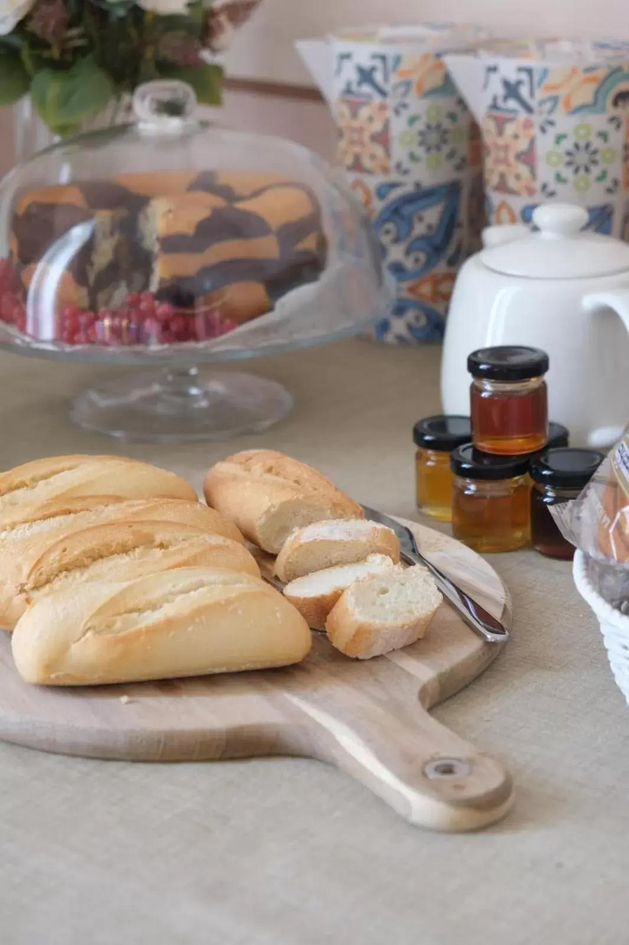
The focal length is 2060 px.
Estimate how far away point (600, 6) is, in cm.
135.5
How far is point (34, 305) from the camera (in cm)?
122.5
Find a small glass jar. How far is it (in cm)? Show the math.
Location: (509, 400)
Endpoints: (506, 345), (511, 455)
Apparent span = sqrt((511 - 506)^2 + (455 - 345)^2) = 110 px
Actual span ≈ 5.6 cm
Distance from the camera = focal length * actual span / apparent span = 2060 * 5.6 / 110 = 104.9 cm
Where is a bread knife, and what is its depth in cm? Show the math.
Location: (444, 583)
Endpoints: (364, 505), (503, 642)
Apparent span = sqrt((503 - 364)^2 + (642 - 505)^2) = 195 px
Actual span ≈ 9.1 cm
Distance from the camera = focal length * actual span / apparent span = 2060 * 9.1 / 195 = 96.1 cm
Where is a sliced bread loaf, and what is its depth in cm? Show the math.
Location: (273, 495)
Endpoints: (205, 484), (364, 512)
Apparent span = sqrt((364 - 205)^2 + (512 - 484)^2) = 161 px
Actual span ≈ 8.0 cm
Distance from the camera = focal length * actual span / apparent span = 2060 * 8.0 / 161 = 102.4 cm
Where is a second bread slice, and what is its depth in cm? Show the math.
Location: (333, 546)
Endpoints: (277, 559), (395, 534)
Apparent span = sqrt((395 - 277)^2 + (559 - 534)^2) = 121 px
Actual span ≈ 5.7 cm
Distance from the camera = focal length * actual span / apparent span = 2060 * 5.7 / 121 = 97.0 cm
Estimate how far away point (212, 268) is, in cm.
121.5
